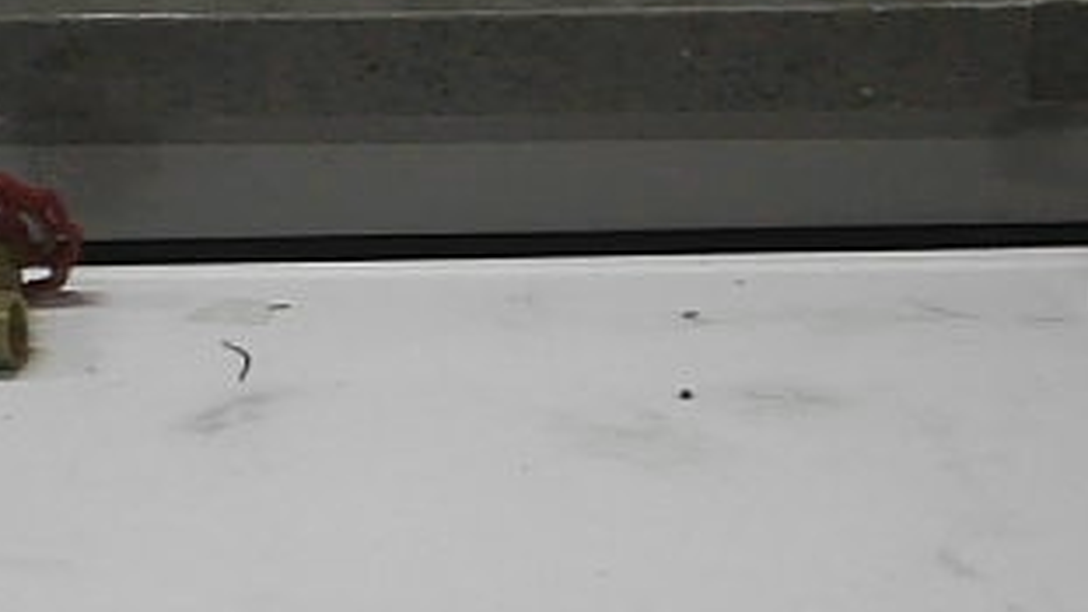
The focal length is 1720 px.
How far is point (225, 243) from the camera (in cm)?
66.5
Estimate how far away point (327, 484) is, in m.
0.501
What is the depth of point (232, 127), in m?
0.645
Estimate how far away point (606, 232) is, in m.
0.672
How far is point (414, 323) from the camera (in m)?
0.607
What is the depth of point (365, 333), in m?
0.600
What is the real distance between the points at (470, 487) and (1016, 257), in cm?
26.1
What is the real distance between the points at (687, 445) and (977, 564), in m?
0.102
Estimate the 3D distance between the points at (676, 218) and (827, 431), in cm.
17.0
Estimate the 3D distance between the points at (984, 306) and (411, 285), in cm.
20.8
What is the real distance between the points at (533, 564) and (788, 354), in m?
0.154
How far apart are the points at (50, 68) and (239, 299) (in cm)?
10.7
